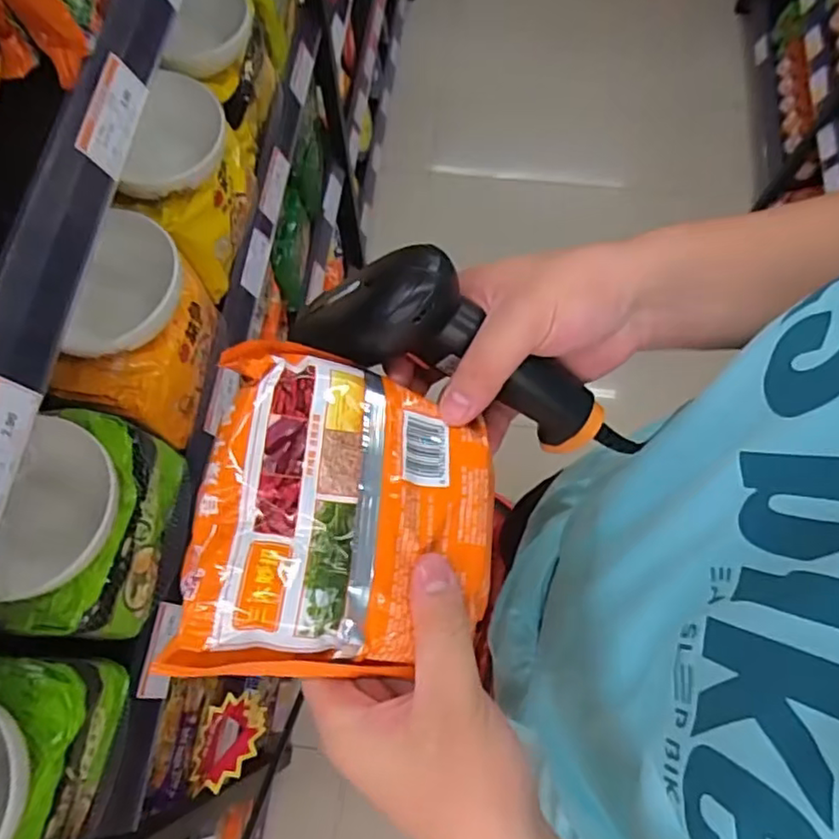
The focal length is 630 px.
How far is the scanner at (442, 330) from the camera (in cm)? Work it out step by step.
Endpoints: (307, 306), (641, 447)
True size ≈ 19.9 cm
Size in the image = √((641 - 307)² + (447 - 306)²) = 363 px
Distance = focal length · true size / size in the image = 630 · 19.9 / 363 = 34.5 cm
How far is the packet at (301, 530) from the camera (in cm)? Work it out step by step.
Endpoints: (193, 515), (493, 512)
True size ≈ 14.0 cm
Size in the image = √((493 - 193)² + (515 - 512)²) = 300 px
Distance = focal length · true size / size in the image = 630 · 14.0 / 300 = 29.4 cm
